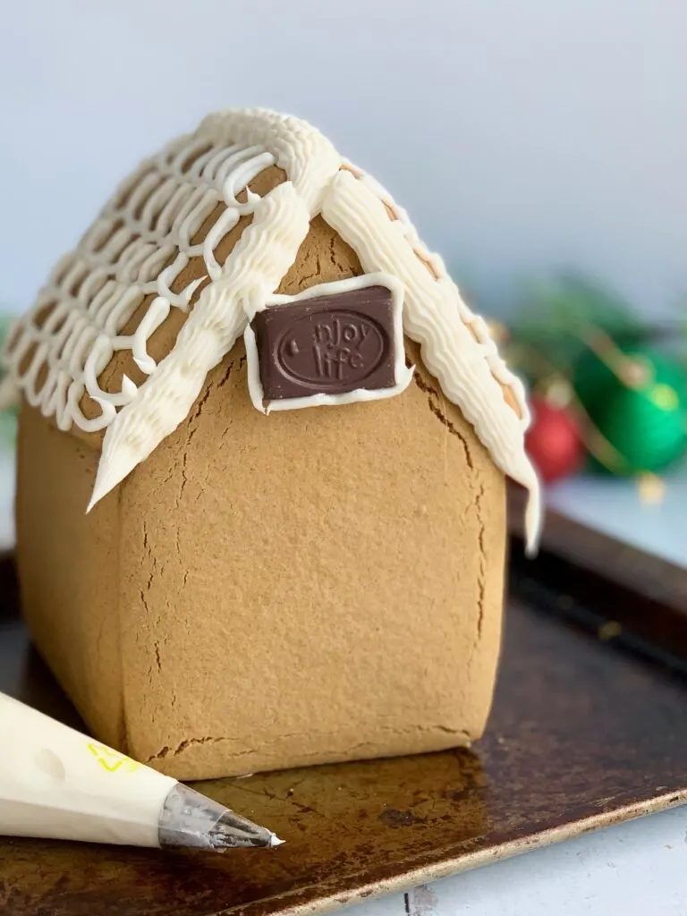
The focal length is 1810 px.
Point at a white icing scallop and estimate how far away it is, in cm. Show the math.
Pixel: (441, 330)
Edge pixels: (342, 170), (537, 541)
Size in the image = sqrt((537 - 342)^2 + (541 - 170)^2) = 419 px
True size ≈ 10.6 cm
Distance from the camera = focal length * true size / size in the image = 1810 * 10.6 / 419 = 45.8 cm
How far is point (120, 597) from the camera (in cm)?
45.4
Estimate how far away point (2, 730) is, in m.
0.444
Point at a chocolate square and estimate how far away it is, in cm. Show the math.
Pixel: (326, 344)
Edge pixels: (258, 359), (392, 328)
Size in the image = sqrt((392 - 258)^2 + (359 - 328)^2) = 138 px
True size ≈ 3.4 cm
Distance from the camera = focal length * true size / size in the image = 1810 * 3.4 / 138 = 44.6 cm
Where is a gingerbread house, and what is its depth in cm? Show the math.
Pixel: (262, 463)
Edge pixels: (221, 115), (299, 761)
Size in the image = sqrt((299 - 221)^2 + (761 - 115)^2) = 651 px
True size ≈ 16.6 cm
Distance from the camera = focal length * true size / size in the image = 1810 * 16.6 / 651 = 46.2 cm
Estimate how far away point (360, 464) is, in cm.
46.4
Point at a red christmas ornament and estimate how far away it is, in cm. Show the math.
Pixel: (554, 441)
Edge pixels: (545, 401), (561, 478)
Size in the image = sqrt((561 - 545)^2 + (478 - 401)^2) = 79 px
True size ≈ 3.4 cm
Distance from the camera = focal length * true size / size in the image = 1810 * 3.4 / 79 = 77.9 cm
